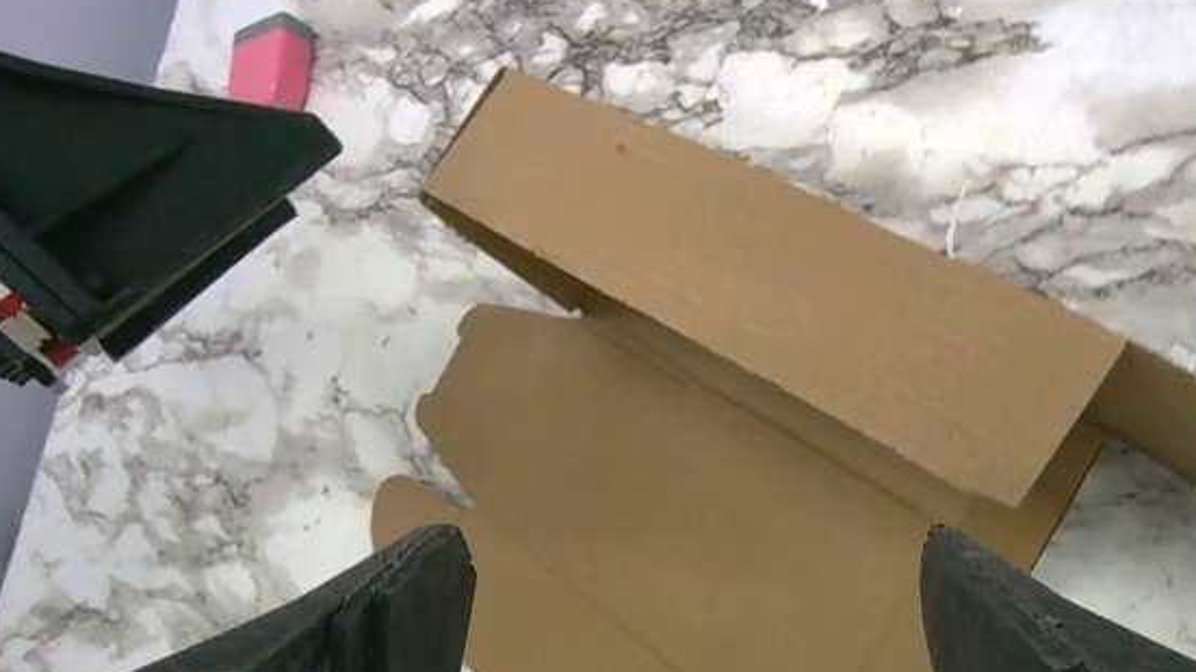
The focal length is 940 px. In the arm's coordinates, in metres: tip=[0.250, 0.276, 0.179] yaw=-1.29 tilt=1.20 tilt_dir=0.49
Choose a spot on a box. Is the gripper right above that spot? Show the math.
Box: at (804, 391)
Spot straight below the gripper: (964, 614)
Offset right in the image ≈ -0.005 m
Offset up in the image ≈ 0.043 m
Image right, in the arm's axes = (cos(yaw), sin(yaw)) = (cos(-1.29), sin(-1.29)) = (0.277, -0.961)
Image up, in the arm's axes = (-sin(yaw), cos(yaw)) = (0.961, 0.277)
Move = offset right * image right + offset up * image up = -0.005 * (0.277, -0.961) + 0.043 * (0.961, 0.277) = (0.040, 0.017) m
Target = tip + move = (0.250, 0.276) + (0.040, 0.017) = (0.290, 0.293) m
Length of the move = sqrt(0.040^2 + 0.017^2) = 0.043 m
Lined up (within 0.02 m)? 0.043 >= 0.02, so no
